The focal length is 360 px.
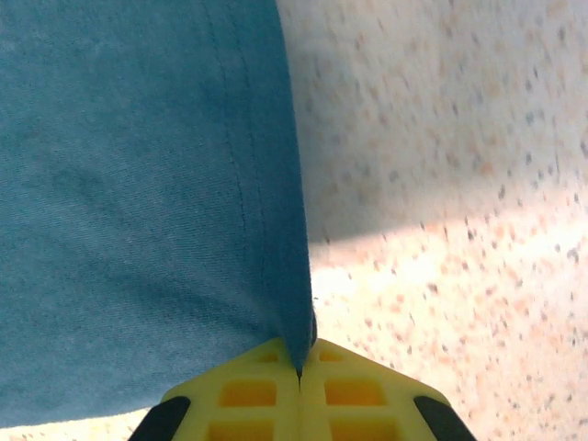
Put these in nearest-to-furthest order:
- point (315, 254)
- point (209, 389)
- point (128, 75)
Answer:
point (209, 389), point (128, 75), point (315, 254)

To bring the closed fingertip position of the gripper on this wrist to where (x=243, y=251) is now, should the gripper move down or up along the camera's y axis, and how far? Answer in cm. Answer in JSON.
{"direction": "up", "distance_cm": 2.6}

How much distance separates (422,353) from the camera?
13.9cm

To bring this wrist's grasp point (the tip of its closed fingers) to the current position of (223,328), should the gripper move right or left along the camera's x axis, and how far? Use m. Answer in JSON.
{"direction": "left", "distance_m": 0.025}

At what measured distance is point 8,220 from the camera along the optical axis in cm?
11.4

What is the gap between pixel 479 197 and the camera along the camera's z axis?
0.390 ft

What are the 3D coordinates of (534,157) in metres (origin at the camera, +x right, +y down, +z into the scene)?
(0.077, -0.021, 0.114)

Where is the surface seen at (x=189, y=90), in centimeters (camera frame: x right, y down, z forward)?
(-3.0, -3.8, 10.1)

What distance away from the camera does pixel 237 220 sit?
11.1cm

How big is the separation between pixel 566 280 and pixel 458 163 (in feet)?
0.200

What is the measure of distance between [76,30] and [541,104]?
0.450 ft

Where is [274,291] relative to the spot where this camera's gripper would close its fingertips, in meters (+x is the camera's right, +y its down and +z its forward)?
(-0.008, -0.014, 0.018)

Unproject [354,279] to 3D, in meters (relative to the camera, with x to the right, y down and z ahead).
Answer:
(0.021, 0.020, 0.130)

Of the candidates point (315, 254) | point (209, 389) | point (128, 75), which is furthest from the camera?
point (315, 254)

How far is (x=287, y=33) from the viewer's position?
105 mm

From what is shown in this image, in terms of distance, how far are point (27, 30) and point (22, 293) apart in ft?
0.271

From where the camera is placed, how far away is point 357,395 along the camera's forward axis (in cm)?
7.1

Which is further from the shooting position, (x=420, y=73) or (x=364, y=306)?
(x=364, y=306)

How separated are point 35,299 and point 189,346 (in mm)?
55

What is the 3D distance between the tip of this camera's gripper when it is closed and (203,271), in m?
0.043

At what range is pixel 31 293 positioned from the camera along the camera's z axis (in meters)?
0.121

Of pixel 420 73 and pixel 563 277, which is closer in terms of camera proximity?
pixel 420 73

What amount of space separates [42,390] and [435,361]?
0.147 meters

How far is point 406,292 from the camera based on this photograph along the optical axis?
131 millimetres

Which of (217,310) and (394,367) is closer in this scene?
(217,310)

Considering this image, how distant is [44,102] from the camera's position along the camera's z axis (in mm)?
104

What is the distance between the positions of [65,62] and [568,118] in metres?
0.150
